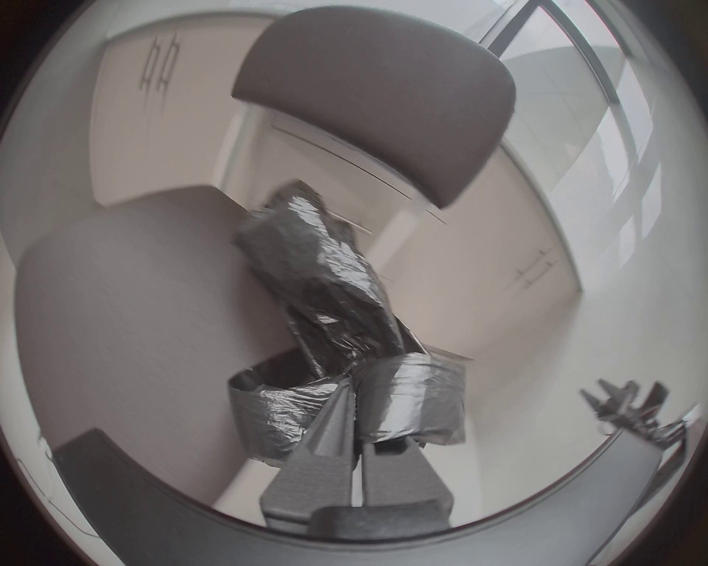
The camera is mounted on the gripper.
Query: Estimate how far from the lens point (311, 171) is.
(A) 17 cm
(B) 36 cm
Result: B
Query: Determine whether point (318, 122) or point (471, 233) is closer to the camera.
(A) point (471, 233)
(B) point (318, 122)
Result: B
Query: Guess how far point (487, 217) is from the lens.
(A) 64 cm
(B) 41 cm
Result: B
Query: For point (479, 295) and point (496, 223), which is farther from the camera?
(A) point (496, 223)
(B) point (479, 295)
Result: B
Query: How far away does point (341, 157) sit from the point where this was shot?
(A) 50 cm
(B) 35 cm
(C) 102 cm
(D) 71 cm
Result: B
